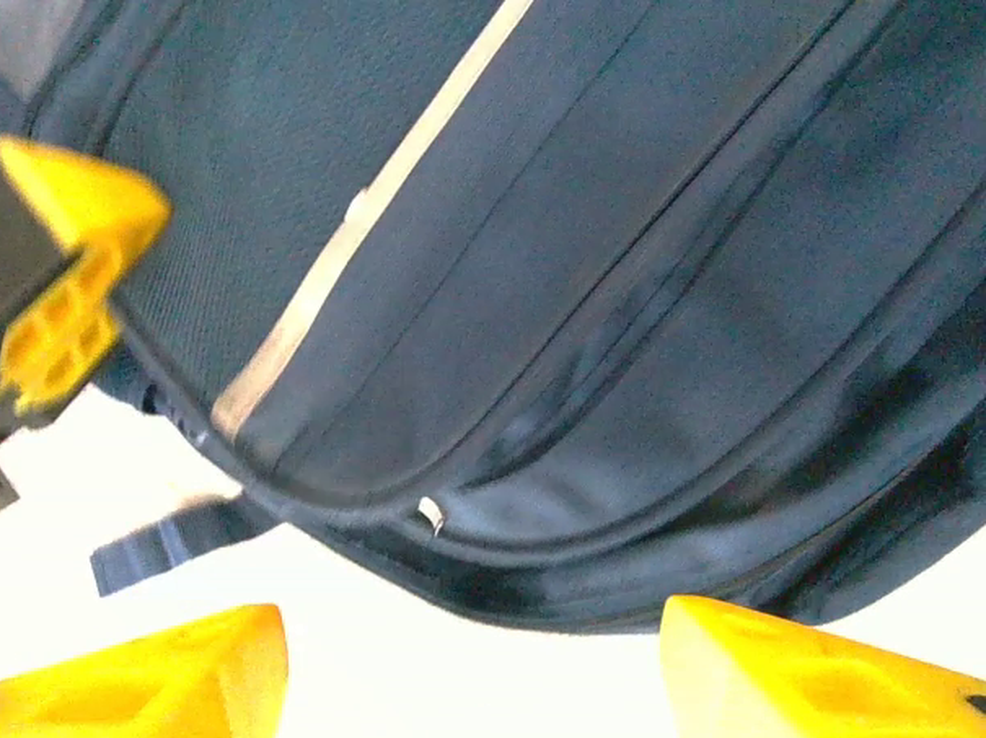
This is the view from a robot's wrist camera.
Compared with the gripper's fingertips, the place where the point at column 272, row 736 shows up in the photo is lower.
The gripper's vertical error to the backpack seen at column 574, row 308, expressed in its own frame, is 0.03m up.
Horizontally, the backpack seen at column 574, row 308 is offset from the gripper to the right.
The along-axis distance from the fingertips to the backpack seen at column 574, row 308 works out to 0.05m.
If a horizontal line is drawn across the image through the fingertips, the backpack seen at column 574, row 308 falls above it.
